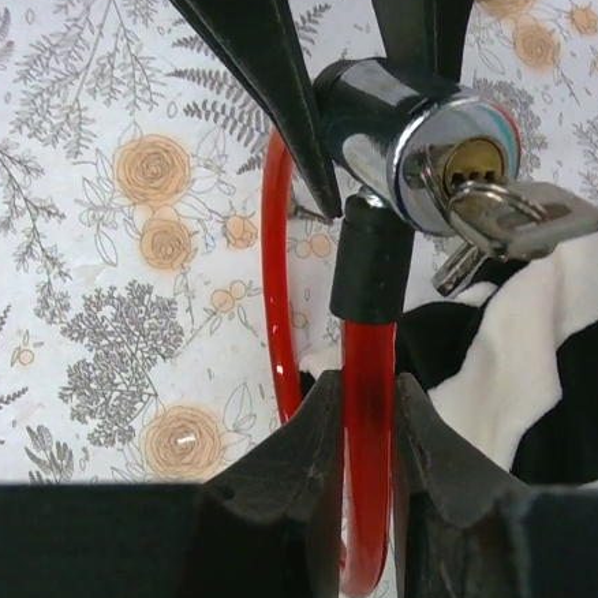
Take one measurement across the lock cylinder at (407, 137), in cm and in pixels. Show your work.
True span ~ 2.3 cm
Opposite edges: (367, 186), (454, 82)
Span in pixels = sqrt((454 - 367)**2 + (186 - 82)**2) = 136 px
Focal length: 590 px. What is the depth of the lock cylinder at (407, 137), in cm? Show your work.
Distance = focal length * true span / span in pixels = 590 * 2.3 / 136 = 10.0 cm
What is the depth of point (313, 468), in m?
0.086
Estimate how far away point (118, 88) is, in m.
0.319
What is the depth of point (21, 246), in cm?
30.3
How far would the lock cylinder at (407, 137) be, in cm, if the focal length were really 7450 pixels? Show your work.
Distance = focal length * true span / span in pixels = 7450 * 2.3 / 136 = 126.0 cm
